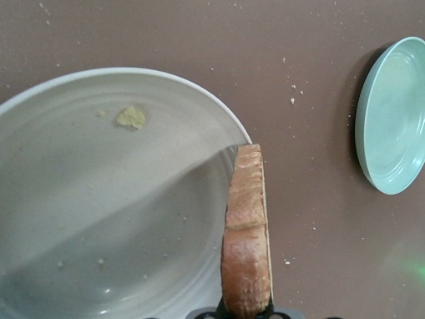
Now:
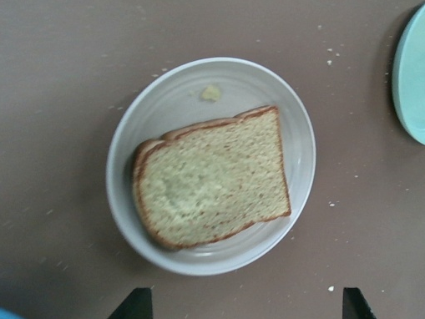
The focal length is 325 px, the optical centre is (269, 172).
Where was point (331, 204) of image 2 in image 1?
[287, 261]
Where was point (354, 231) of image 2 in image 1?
[309, 289]
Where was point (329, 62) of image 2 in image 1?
[292, 100]
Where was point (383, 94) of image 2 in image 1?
[345, 138]
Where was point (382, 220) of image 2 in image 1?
[338, 273]
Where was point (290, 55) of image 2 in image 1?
[250, 89]
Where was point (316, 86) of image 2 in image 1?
[277, 127]
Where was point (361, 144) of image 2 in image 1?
[320, 192]
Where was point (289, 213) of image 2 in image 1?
hidden
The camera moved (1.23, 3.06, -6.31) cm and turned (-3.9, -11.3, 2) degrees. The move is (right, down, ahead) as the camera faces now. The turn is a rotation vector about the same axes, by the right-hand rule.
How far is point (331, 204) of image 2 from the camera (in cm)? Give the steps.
Match in image 1: (287, 261)
Lens distortion: small
Without the rotation = (287, 261) rotated by (3.9, 11.3, -2) degrees = (355, 238)
Shift in y = 238 - 204 = 34 px
Pixels from centre = 238 - 172 = 66 px
Depth = (focal length * move down - pixels from centre * move ahead) / shift = (325 * 3.06 - 66 * (-6.31)) / 34 = (994.5 - (-416.46)) / 34 = 1410.96 / 34 = 41.5 cm
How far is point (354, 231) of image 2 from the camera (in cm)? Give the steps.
Match in image 1: (309, 289)
Lens distortion: small
Without the rotation = (309, 289) rotated by (3.9, 11.3, -2) degrees = (379, 267)
Shift in y = 267 - 231 = 36 px
Pixels from centre = 267 - 172 = 95 px
Depth = (focal length * move down - pixels from centre * move ahead) / shift = (325 * 3.06 - 95 * (-6.31)) / 36 = (994.5 - (-599.45)) / 36 = 1593.95 / 36 = 44.3 cm
